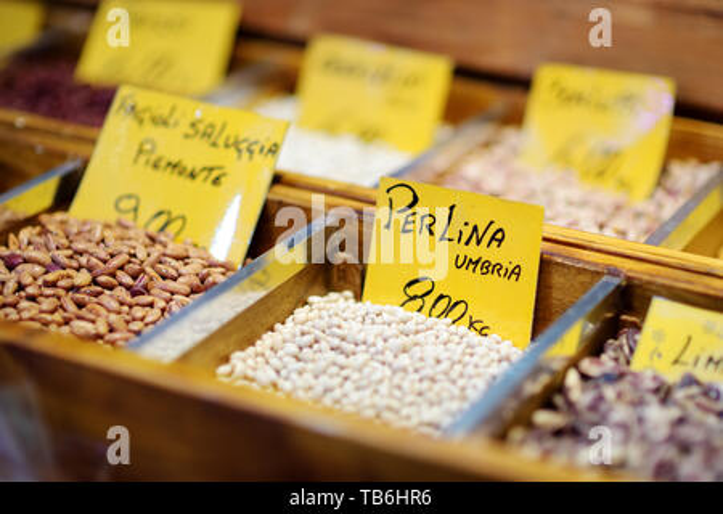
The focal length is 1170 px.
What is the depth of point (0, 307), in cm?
51.6
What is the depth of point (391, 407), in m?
0.477
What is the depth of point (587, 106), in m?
0.662
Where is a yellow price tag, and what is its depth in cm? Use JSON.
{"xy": [182, 169], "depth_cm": 58.8}
